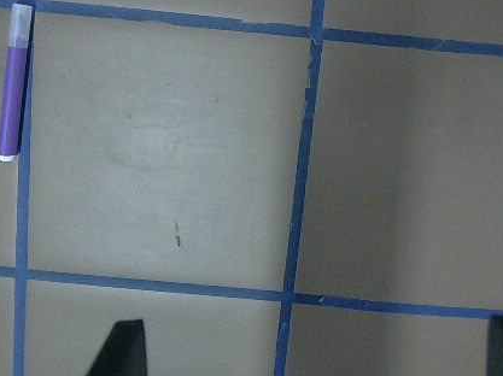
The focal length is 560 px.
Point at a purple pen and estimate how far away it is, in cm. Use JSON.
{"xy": [7, 147], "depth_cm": 47.4}
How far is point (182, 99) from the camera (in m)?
0.479
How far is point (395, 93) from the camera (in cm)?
47.8
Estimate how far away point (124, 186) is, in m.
0.493
